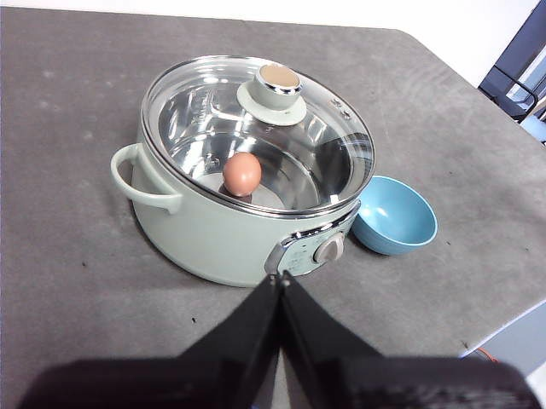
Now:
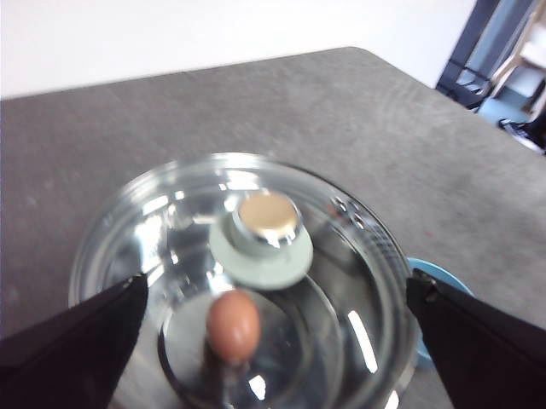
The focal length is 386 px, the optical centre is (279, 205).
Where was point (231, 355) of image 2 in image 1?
[237, 190]
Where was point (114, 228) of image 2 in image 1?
[173, 83]
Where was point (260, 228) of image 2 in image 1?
[272, 83]
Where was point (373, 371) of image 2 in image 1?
[329, 201]
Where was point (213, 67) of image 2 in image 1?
[268, 22]
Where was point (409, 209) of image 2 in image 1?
[408, 159]
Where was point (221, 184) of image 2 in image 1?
hidden
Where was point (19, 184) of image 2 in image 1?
[101, 70]
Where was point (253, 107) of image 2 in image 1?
[295, 58]
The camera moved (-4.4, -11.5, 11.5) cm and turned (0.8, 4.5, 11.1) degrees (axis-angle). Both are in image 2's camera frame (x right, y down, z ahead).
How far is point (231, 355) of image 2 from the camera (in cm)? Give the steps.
Match in image 1: (237, 190)
Lens distortion: small
Without the rotation = (237, 190) rotated by (-0.8, -4.5, -11.1) degrees = (205, 207)
Shift in y = 207 − 355 = -148 px
Pixels from centre = 207 − 205 = 2 px
Depth = (focal length × move down − pixels from centre × move ahead) ÷ shift = (386 × (-11.5) − 2 × 11.5) ÷ (-148) = (-4439 − 23) ÷ (-148) = -4462 ÷ (-148) = 30.1 cm
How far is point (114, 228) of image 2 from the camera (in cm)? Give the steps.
Match in image 1: (173, 83)
Lens distortion: small
Without the rotation = (173, 83) rotated by (-0.8, -4.5, -11.1) degrees = (119, 112)
Shift in y = 112 − 228 = -116 px
Pixels from centre = 112 − 205 = -93 px
Depth = (focal length × move down − pixels from centre × move ahead) ÷ shift = (386 × (-11.5) − (-93) × 11.5) ÷ (-116) = (-4439 − (-1069.5)) ÷ (-116) = -3369.5 ÷ (-116) = 29.0 cm
